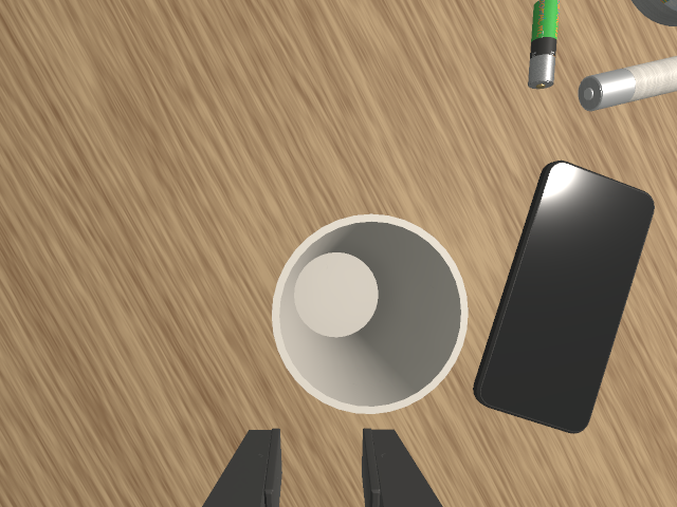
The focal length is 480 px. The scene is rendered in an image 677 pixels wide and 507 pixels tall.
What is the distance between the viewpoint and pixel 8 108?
0.843ft

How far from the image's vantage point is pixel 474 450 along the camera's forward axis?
0.984 ft

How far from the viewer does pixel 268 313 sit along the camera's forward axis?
0.280 m

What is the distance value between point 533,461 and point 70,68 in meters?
0.360

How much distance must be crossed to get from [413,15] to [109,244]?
225 mm

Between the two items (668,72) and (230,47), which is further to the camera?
(668,72)

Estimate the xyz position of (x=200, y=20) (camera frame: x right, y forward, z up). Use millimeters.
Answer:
(-80, 274, 134)

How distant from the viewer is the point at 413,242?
207mm

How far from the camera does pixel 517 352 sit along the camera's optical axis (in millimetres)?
295

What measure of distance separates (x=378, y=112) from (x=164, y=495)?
0.256 metres

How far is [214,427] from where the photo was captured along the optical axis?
275 millimetres

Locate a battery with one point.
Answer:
[544,43]

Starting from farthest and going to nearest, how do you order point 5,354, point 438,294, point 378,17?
1. point 378,17
2. point 5,354
3. point 438,294

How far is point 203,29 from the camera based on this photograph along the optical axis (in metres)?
0.274

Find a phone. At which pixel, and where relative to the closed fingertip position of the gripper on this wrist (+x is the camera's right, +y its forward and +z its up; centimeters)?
[564, 297], offset (14.0, 20.8, 1.1)

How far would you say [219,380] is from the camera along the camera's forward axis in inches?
10.83

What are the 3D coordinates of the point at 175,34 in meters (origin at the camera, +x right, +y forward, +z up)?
(-0.094, 0.271, 0.126)

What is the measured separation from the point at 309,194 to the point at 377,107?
67 mm

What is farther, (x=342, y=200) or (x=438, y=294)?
(x=342, y=200)

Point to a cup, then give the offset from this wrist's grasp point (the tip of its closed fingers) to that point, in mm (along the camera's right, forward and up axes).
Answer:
(369, 314), offset (22, 193, 2)
